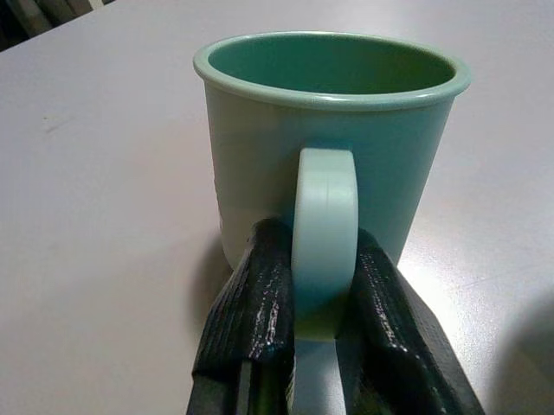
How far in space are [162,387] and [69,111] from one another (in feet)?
0.74

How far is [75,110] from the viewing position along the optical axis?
26.1 cm

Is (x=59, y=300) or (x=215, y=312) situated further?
(x=59, y=300)

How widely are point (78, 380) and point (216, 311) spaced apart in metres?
0.09

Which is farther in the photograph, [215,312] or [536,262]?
[536,262]

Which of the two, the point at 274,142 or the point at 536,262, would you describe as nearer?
the point at 274,142

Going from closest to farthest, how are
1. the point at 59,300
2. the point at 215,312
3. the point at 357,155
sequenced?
the point at 215,312, the point at 357,155, the point at 59,300

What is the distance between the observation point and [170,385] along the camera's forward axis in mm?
121

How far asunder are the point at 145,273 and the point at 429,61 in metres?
0.14

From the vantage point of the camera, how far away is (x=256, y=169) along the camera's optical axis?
0.10 m

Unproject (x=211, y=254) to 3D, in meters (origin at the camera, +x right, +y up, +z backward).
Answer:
(-0.031, -0.020, -0.158)

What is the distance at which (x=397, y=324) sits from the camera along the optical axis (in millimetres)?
59

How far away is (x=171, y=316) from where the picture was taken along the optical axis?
13.9 centimetres

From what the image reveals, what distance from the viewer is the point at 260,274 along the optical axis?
69mm

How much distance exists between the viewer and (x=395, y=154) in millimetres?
91

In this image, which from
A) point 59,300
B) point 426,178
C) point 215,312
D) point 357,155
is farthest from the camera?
point 59,300

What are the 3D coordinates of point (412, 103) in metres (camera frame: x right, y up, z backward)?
(0.031, 0.025, -0.082)

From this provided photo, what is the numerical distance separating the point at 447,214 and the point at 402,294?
0.12 m

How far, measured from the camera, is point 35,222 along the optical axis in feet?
0.60

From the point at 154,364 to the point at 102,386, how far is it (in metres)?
0.02

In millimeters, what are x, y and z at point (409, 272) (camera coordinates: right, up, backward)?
(54, -27, -147)

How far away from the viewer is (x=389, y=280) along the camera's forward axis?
66 millimetres
